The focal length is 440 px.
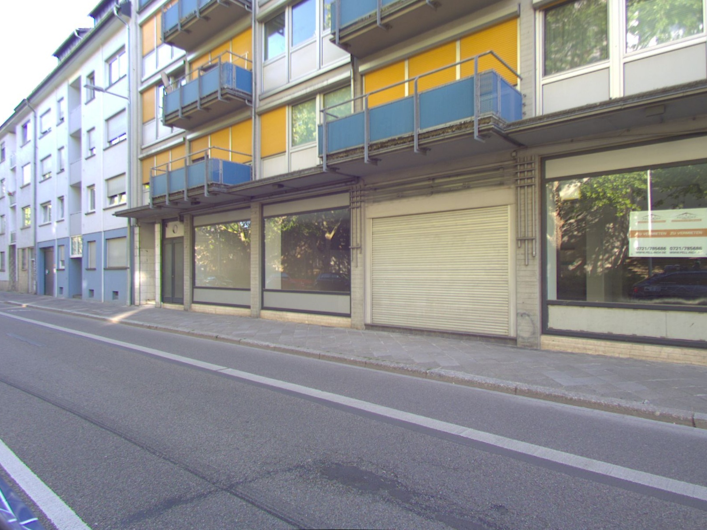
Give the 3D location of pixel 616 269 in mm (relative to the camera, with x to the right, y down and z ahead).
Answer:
(8101, 122, 13789)

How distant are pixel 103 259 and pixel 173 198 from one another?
386 inches

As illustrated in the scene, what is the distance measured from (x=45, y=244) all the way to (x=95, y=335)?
20.4 metres

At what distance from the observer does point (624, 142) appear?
712cm

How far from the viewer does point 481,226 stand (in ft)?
28.4

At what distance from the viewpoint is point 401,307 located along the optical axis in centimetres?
990

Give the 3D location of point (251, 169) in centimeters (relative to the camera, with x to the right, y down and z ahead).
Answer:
(-310, -281, 1326)

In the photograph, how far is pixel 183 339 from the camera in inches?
418

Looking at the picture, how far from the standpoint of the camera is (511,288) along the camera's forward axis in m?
8.28

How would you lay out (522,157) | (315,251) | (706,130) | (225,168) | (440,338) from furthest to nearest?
(315,251), (225,168), (440,338), (522,157), (706,130)

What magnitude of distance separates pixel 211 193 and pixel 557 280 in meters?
9.03

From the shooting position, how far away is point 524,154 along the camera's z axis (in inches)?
316

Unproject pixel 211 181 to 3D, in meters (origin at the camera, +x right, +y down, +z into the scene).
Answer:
(-3.96, -2.27, 12.18)

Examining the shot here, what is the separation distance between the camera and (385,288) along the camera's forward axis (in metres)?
10.1

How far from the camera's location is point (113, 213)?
65.4 feet

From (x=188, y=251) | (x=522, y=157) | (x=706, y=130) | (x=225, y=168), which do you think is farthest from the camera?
(x=188, y=251)

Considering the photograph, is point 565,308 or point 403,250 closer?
point 565,308

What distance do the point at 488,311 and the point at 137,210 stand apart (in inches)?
527

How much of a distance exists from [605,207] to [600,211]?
0.13 m

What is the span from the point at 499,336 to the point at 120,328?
10.8 meters

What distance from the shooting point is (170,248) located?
16.6 m

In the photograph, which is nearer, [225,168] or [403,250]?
[403,250]
